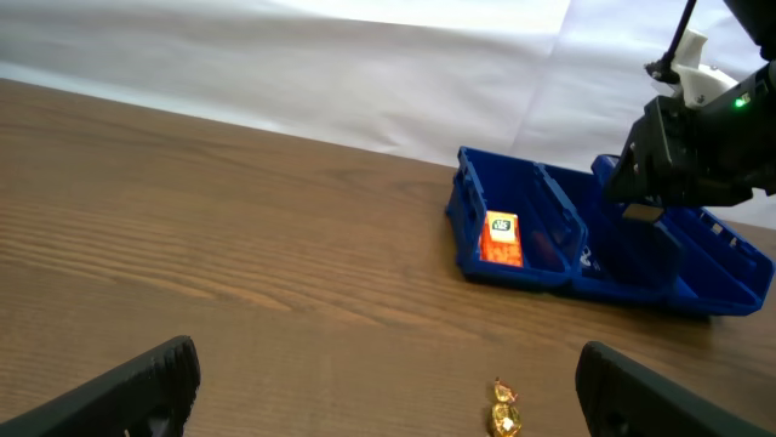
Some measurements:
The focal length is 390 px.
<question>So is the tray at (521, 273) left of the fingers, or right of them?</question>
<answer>right</answer>
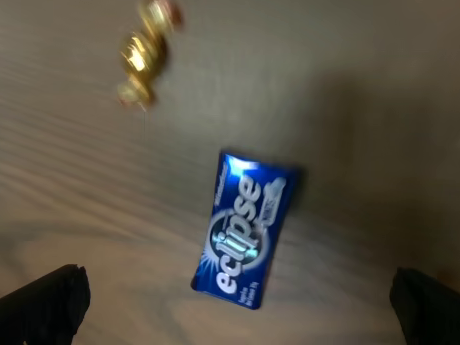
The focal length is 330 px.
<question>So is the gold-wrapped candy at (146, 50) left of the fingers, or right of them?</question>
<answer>left</answer>
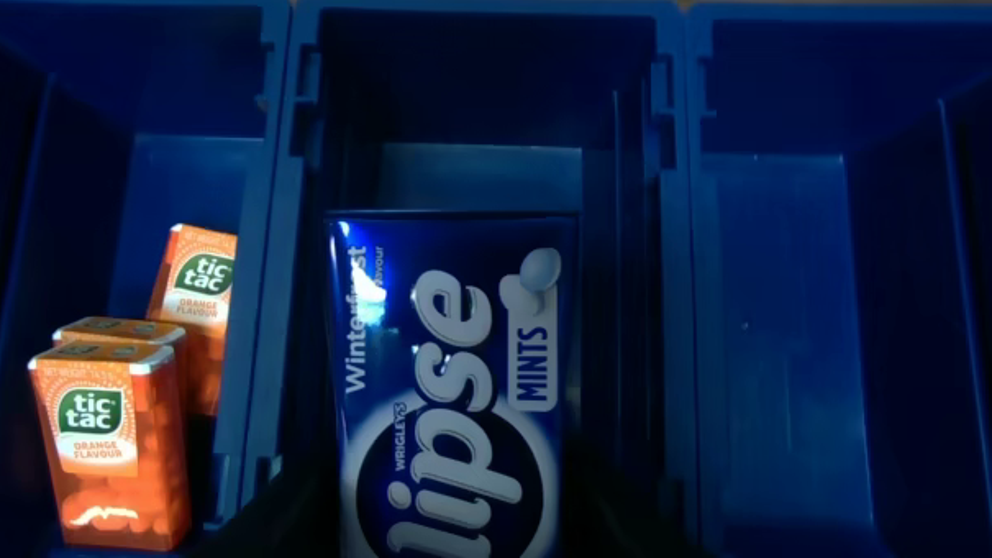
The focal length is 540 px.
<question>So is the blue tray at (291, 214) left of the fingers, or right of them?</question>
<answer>left</answer>
